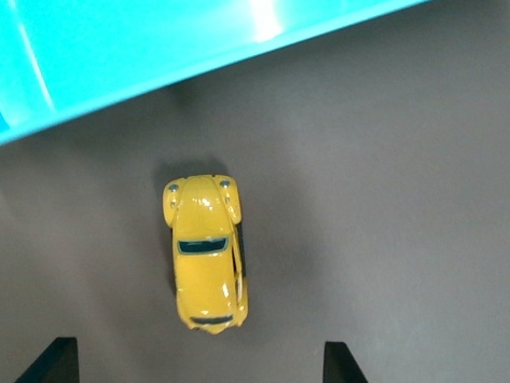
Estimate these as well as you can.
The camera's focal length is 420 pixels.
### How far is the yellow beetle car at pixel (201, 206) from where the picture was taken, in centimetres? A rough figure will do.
25

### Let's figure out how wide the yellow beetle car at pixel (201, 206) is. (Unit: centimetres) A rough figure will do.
4

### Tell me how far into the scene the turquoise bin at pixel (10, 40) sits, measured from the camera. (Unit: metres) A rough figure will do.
0.25

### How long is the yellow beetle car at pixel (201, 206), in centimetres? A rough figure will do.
10

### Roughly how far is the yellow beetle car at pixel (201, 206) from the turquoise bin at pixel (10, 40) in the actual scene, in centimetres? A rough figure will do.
15

